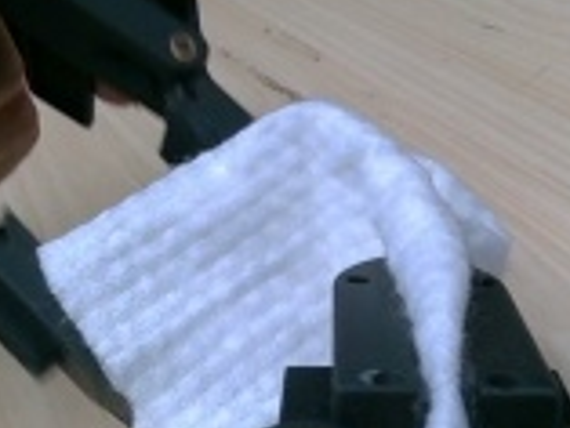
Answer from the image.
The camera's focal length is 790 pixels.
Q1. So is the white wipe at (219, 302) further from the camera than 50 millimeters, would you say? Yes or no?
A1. Yes

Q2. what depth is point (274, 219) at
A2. Approximately 120 millimeters

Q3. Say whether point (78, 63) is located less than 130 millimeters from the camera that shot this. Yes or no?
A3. No

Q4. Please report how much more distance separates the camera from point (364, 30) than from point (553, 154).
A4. Approximately 110 millimeters

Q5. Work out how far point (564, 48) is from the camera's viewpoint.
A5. Approximately 301 millimeters

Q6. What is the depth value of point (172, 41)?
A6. Approximately 156 millimeters

